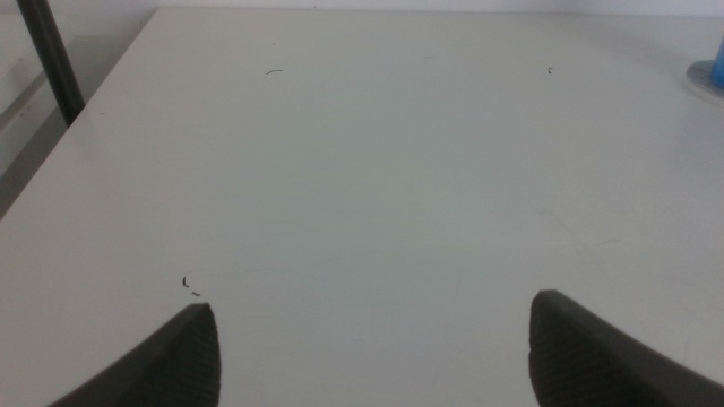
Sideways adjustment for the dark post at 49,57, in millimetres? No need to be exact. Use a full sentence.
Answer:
The side-to-side move that centers the gripper on the dark post at 49,57 is 230 mm to the left.
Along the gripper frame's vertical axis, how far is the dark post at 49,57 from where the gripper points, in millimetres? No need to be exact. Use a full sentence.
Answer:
Relative to where the jaws point in the wrist view, the dark post at 49,57 is 38 mm up.
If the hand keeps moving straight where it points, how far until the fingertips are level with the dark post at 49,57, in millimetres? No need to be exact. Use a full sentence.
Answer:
The fingertips would draw even with the dark post at 49,57 after a forward move of 287 mm.
